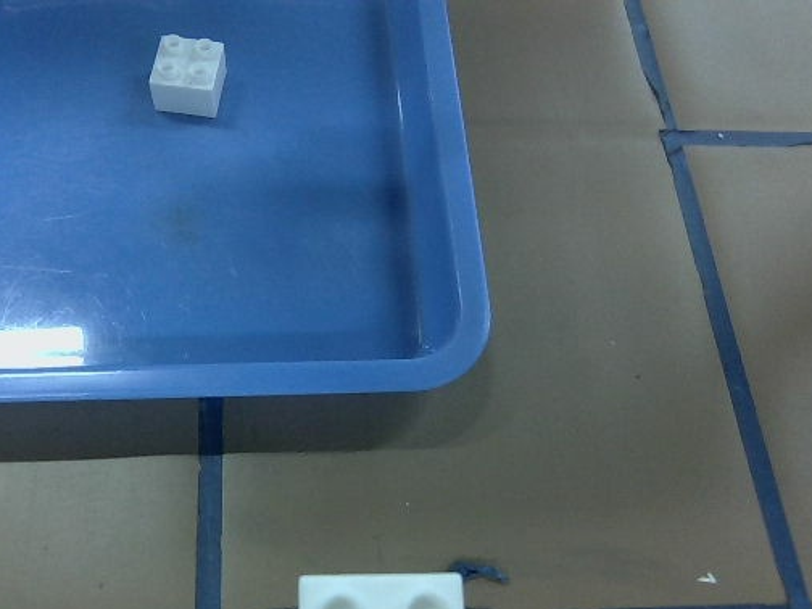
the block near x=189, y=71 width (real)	3.4 centimeters.
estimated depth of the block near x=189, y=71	37.3 centimeters.
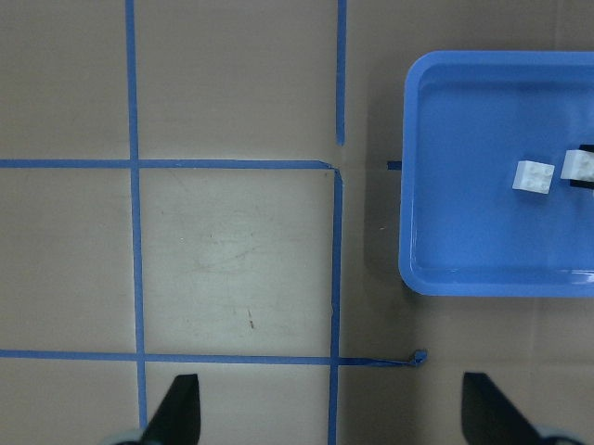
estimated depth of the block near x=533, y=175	47.6 centimeters.
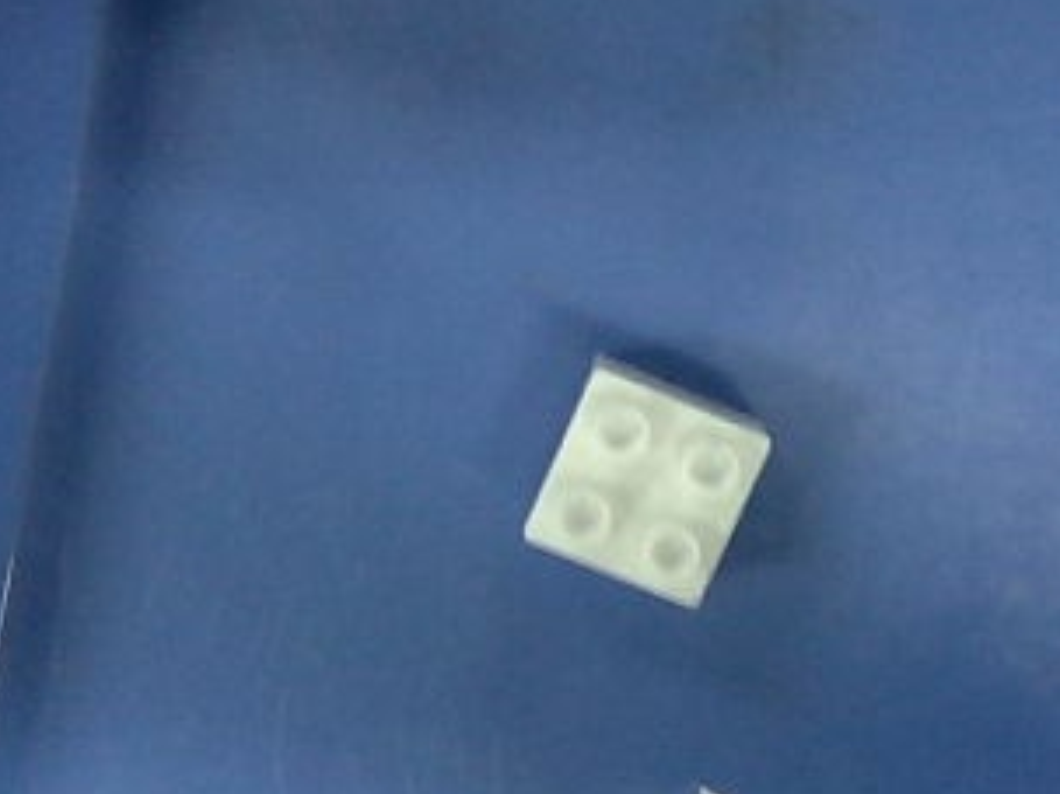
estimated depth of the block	27.0 centimeters.
